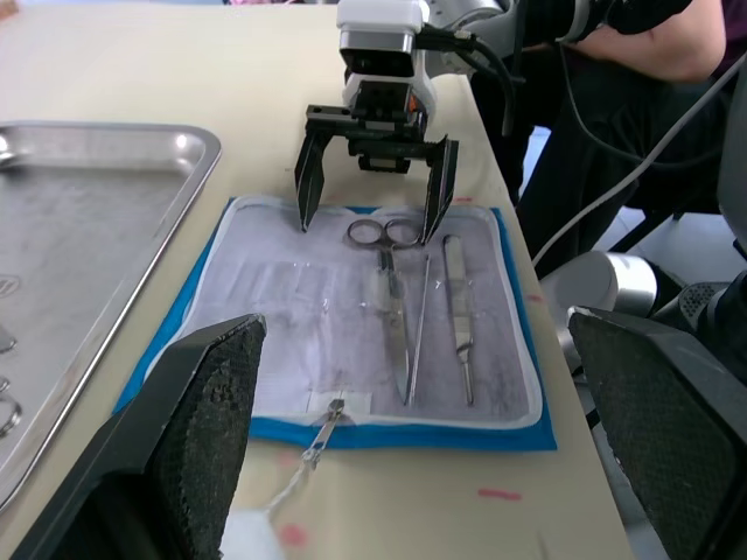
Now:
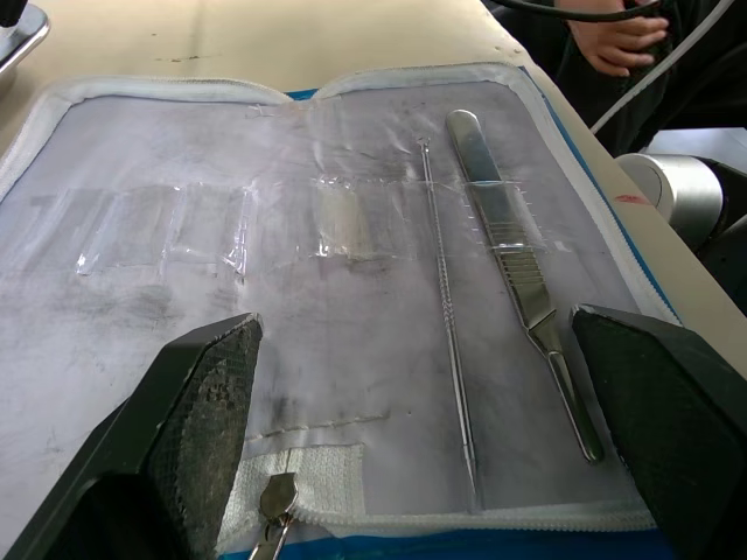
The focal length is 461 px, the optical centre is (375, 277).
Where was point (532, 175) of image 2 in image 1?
[482, 277]
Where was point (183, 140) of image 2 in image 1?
[298, 237]
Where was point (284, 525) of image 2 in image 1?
[336, 416]
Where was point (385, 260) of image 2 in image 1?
[395, 313]
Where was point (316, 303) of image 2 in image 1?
[360, 330]
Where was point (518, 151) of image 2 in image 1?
[479, 262]
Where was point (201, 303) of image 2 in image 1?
[305, 321]
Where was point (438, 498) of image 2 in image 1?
[400, 412]
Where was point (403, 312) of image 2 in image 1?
[400, 338]
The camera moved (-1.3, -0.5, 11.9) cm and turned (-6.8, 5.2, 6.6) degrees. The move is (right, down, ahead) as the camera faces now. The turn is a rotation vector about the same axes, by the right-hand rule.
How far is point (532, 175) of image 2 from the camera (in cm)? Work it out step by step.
Same point in image 1: (482, 277)
Lens distortion: small
Without the rotation = (482, 277) rotated by (6.8, -5.2, -6.6) degrees = (436, 213)
Disparity in x = 436 − 532 = -96 px
Pixels from centre = 436 − 375 = 61 px
Depth = (focal length × move right − pixels from centre × move ahead) ÷ disparity = (461 × (-1.3) − 61 × 11.9) ÷ (-96) = (-599.3 − 725.9) ÷ (-96) = -1325.2 ÷ (-96) = 13.8 cm
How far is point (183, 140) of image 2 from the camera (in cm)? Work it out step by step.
Same point in image 1: (298, 237)
Lens distortion: small
Without the rotation = (298, 237) rotated by (6.8, -5.2, -6.6) degrees = (245, 192)
Disparity in x = 245 − 183 = 62 px
Pixels from centre = 245 − 375 = -130 px
Depth = (focal length × move right − pixels from centre × move ahead) ÷ disparity = (461 × (-1.3) − (-130) × 11.9) ÷ 62 = (-599.3 − (-1547)) ÷ 62 = 947.7 ÷ 62 = 15.3 cm
